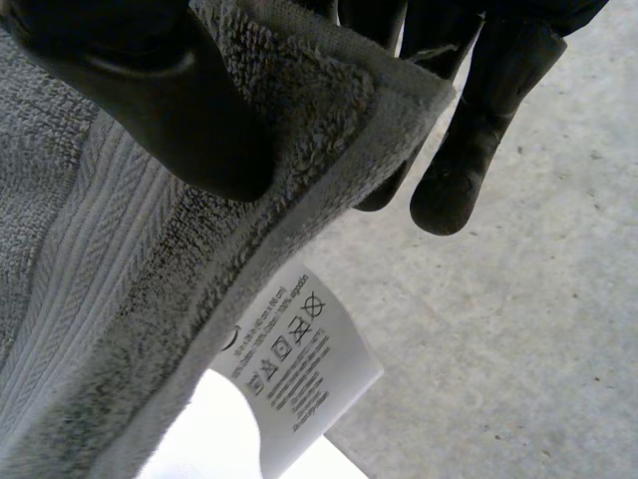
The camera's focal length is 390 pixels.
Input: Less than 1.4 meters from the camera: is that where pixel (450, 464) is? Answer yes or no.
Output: Yes
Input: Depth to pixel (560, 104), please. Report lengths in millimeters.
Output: The camera is 617 millimeters from pixel (560, 104).
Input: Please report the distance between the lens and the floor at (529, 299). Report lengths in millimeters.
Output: About 630 millimeters from the camera.
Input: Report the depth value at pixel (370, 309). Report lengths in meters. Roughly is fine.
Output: Close to 0.69 meters.
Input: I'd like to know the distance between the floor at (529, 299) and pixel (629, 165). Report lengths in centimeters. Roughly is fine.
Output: That's roughly 25 centimeters.
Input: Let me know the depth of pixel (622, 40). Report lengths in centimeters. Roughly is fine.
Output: It's about 60 centimeters away.
